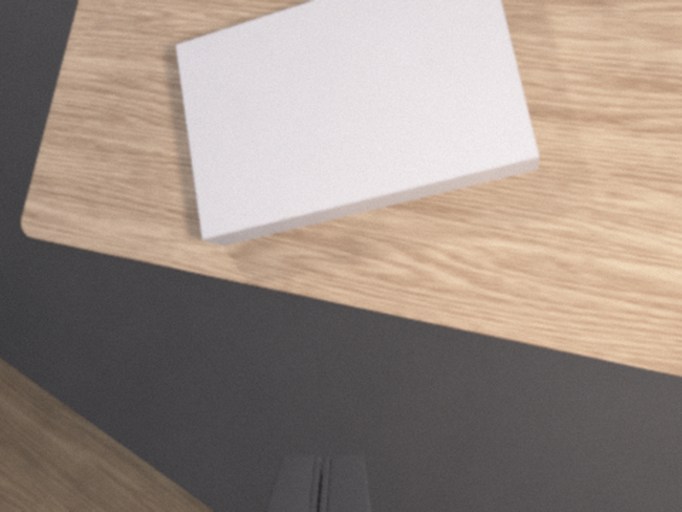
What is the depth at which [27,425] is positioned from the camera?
4.008 feet

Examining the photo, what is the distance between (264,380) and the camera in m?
0.428

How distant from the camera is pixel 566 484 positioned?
0.363m

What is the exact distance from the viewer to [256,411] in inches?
16.81

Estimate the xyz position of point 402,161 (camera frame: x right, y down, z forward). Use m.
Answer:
(0.040, -0.061, 0.387)

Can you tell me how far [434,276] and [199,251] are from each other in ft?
0.575

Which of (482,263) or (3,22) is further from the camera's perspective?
(3,22)

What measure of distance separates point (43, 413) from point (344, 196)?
1.062 metres

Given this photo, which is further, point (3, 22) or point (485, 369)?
point (3, 22)

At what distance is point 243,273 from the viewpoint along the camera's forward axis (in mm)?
442

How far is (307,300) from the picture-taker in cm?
42.7

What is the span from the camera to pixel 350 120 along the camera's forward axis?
15.79 inches

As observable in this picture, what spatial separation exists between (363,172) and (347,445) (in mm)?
181

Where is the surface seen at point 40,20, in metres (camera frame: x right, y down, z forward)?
(-0.254, -0.199, 0.528)

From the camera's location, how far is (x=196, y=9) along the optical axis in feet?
1.586

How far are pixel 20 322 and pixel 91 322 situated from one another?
0.212 feet

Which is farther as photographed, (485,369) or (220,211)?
(220,211)

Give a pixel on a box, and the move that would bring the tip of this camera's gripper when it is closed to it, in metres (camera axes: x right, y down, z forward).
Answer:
[350, 111], offset (0.010, -0.142, 0.276)
